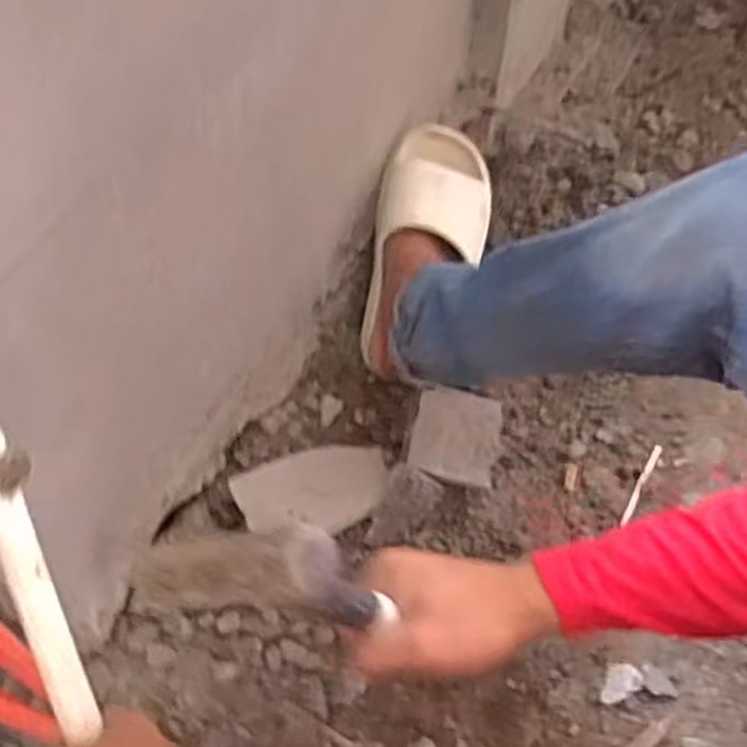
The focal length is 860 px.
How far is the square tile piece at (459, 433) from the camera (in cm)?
86.2
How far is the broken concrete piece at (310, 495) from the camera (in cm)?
85.3
